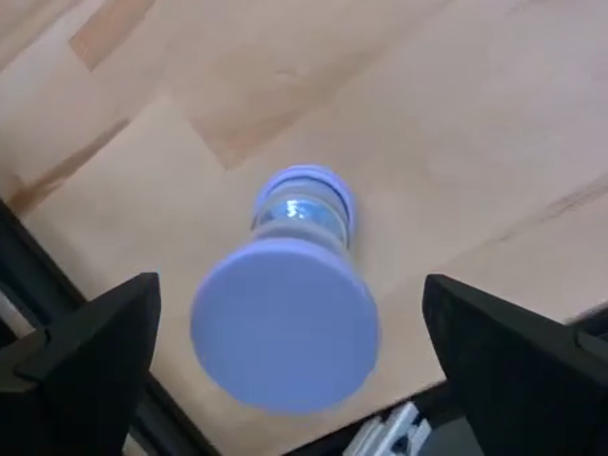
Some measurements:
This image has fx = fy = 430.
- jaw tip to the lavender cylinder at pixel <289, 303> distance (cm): 1.4
